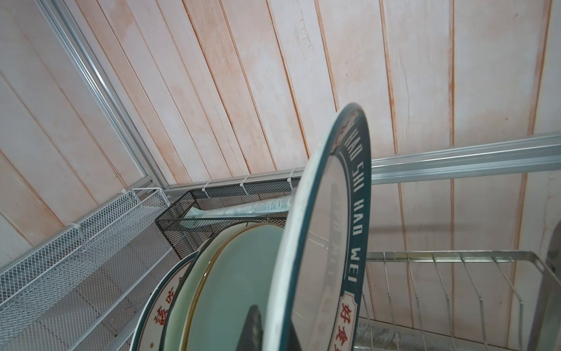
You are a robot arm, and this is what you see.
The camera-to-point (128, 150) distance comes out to 54.9 cm.
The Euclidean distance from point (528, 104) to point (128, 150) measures 72.5 cm.
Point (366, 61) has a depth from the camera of 32.3 cm.
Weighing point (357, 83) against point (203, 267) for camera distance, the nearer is point (203, 267).
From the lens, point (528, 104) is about 28.2 cm away.
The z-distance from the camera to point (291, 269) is 6.9 cm.
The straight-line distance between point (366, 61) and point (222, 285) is 32.0 cm.
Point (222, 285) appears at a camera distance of 14.4 cm.
